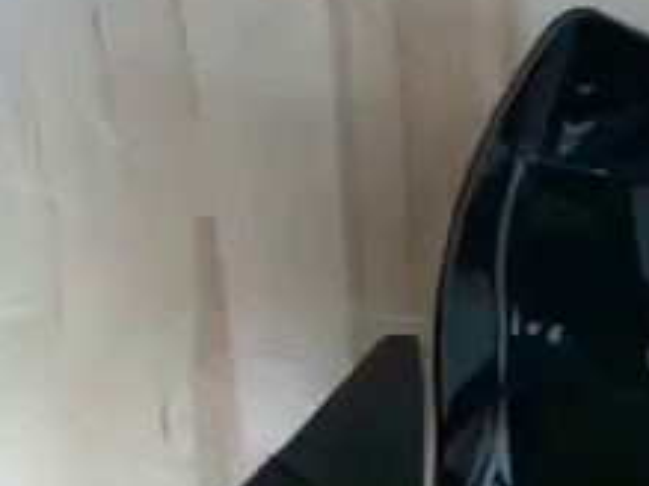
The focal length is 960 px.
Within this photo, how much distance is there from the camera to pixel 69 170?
0.128 meters

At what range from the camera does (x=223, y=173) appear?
0.130 meters

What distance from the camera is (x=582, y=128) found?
0.103 m

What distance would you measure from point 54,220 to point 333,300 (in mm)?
38

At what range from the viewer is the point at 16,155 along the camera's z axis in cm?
12.7

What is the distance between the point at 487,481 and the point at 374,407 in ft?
0.075

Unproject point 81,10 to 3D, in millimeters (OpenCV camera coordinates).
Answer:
(-30, -29, 123)

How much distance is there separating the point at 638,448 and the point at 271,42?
7.3cm

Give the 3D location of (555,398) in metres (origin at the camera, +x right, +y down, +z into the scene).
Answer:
(0.021, 0.014, 0.088)

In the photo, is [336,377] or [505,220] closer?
[505,220]

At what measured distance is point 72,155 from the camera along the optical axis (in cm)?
12.8

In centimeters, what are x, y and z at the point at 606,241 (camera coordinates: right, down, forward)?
(3.1, 0.0, 10.4)

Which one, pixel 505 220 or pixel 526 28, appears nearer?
pixel 505 220

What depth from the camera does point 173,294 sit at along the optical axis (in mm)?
133

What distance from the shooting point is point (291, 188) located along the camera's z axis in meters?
0.131

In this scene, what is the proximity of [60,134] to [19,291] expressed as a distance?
0.072ft

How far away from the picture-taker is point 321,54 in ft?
0.416

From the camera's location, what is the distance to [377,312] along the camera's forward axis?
0.135 metres

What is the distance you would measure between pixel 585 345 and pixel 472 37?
46mm
